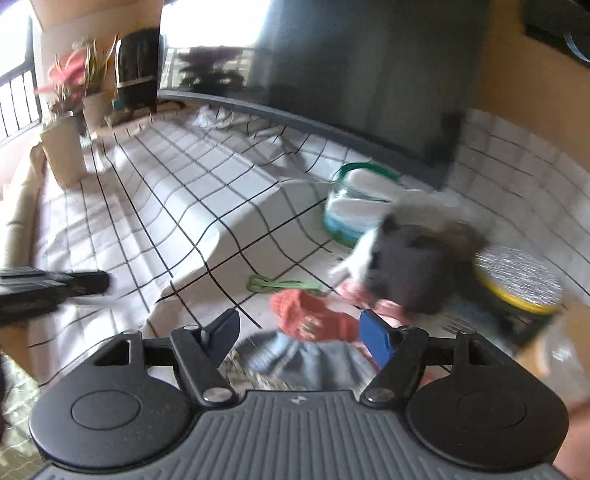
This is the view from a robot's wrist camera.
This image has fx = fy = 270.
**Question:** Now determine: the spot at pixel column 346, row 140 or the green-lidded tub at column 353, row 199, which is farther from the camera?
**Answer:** The spot at pixel column 346, row 140

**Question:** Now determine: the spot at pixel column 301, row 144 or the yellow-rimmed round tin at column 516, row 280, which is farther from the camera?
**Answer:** The spot at pixel column 301, row 144

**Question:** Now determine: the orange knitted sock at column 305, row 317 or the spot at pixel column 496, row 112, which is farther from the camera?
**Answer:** The spot at pixel column 496, row 112

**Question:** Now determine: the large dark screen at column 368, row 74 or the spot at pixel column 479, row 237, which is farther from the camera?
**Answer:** The spot at pixel column 479, row 237

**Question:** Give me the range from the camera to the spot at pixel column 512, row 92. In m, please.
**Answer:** ~0.230 m

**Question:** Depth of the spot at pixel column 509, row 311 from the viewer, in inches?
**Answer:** ~7.3 in

